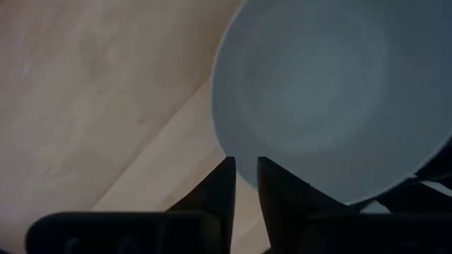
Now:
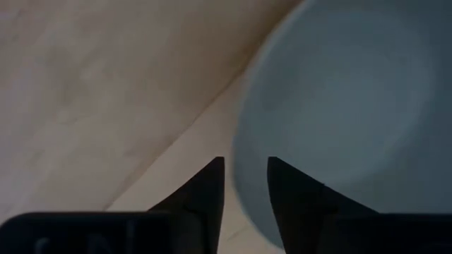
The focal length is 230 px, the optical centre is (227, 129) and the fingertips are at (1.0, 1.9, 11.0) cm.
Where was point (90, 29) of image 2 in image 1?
[112, 21]
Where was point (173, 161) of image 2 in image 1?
[178, 127]
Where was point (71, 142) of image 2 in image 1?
[97, 112]
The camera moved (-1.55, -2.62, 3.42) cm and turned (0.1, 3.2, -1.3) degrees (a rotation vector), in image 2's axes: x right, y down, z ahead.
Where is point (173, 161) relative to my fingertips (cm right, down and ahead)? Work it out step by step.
In image 1: (178, 127)
Lens distortion: small
With the camera's turn undone = (178, 127) rotated by (-0.1, -3.2, 1.3) degrees = (164, 126)
Parallax in y = 126 − 161 = -35 px
Pixels from centre = 126 − 129 = -3 px
Depth = (focal length × move down − pixels from centre × move ahead) / parallax = (230 × (-2.62) − (-3) × 3.42) / (-35) = (-602.6 − (-10.26)) / (-35) = -592.34 / (-35) = 16.9 cm
Right of the camera = (x − centre x) × depth / focal length = (173 − 227) × 16.9 / 230 = -4.0 cm
Down from the camera = (y − centre y) × depth / focal length = (161 − 129) × 16.9 / 230 = 2.4 cm
Offset = (right, down, depth) − fingertips = (-4.0, 2.4, 16.9) − (1.0, 1.9, 11.0) = (-5.0, 0.5, 5.9) cm
Between the fingers? no
